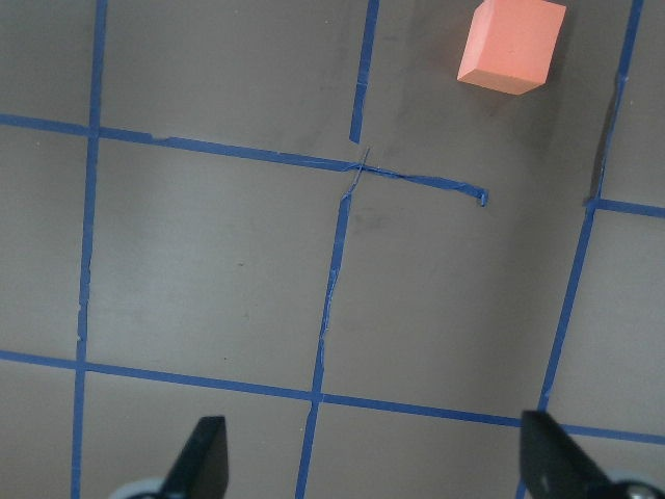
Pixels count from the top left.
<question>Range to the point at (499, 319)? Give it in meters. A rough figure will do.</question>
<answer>0.49 m</answer>
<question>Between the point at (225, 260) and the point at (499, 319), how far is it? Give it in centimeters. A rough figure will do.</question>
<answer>28 cm</answer>
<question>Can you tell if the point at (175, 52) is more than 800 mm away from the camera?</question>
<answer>No</answer>
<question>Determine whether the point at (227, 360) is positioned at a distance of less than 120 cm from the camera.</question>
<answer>Yes</answer>
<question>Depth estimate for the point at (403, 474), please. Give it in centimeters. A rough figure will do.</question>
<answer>52 cm</answer>
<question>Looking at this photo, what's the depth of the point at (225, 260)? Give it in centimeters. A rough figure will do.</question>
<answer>48 cm</answer>
